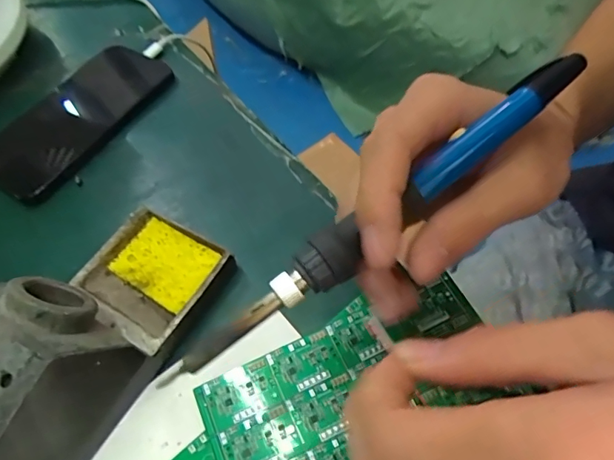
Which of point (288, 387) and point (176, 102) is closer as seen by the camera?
point (288, 387)

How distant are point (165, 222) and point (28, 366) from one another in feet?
0.387

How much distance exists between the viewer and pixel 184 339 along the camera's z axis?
25.6cm

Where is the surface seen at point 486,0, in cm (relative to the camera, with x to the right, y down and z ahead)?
(40.8, -52.1, 109.0)

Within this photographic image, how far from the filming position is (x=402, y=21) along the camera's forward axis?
1133mm

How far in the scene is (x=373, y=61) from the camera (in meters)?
1.201

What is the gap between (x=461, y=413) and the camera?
0.129 m

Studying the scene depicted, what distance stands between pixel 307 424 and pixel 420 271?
94 millimetres

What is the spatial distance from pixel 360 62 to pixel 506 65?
1.144 feet

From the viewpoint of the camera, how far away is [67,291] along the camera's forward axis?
0.740 feet

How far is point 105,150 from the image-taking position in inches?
13.31

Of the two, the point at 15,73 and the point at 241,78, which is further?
the point at 241,78

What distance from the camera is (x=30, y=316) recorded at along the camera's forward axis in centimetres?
19.5

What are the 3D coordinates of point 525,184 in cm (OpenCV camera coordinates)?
(9.0, -1.9, 19.9)

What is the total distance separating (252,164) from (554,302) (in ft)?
0.747

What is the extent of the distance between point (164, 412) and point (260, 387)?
1.94 inches

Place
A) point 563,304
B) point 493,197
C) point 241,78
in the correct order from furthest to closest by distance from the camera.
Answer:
point 241,78 → point 563,304 → point 493,197

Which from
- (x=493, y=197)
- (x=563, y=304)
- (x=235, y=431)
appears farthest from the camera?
(x=563, y=304)

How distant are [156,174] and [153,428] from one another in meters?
0.160

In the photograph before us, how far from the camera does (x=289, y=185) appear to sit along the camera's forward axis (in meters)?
0.308

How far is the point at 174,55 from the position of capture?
1.277ft

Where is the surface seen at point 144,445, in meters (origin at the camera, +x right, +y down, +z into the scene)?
(-0.078, 0.103, 0.230)

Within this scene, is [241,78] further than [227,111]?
Yes
